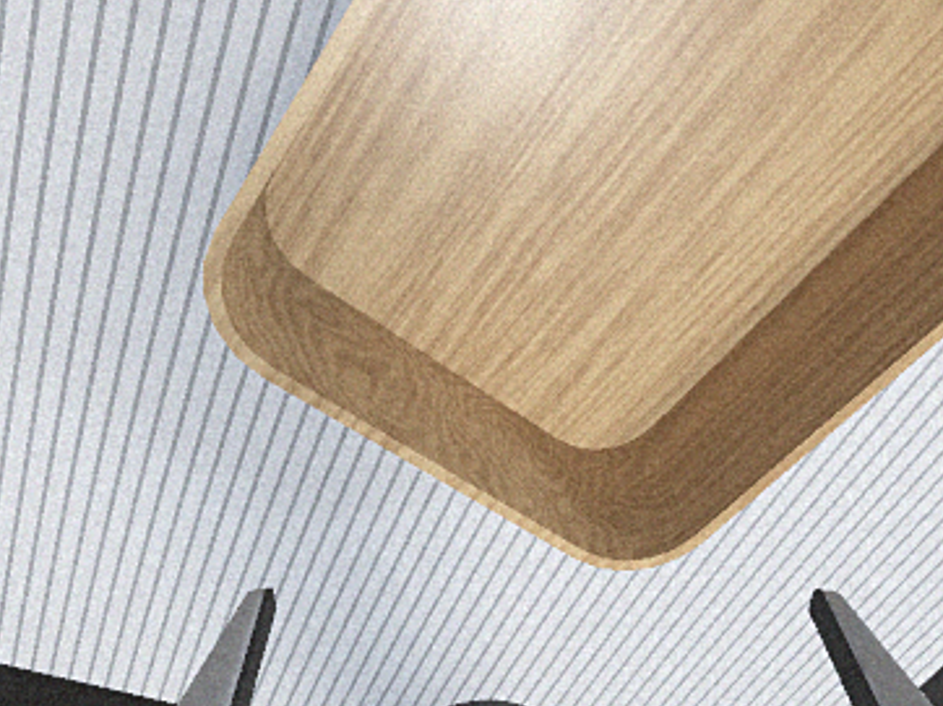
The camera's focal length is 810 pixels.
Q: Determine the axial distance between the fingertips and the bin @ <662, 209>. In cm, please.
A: Around 22.0 cm
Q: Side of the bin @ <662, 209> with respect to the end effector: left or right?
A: Right
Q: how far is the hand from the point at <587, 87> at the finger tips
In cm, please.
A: Around 22.3 cm
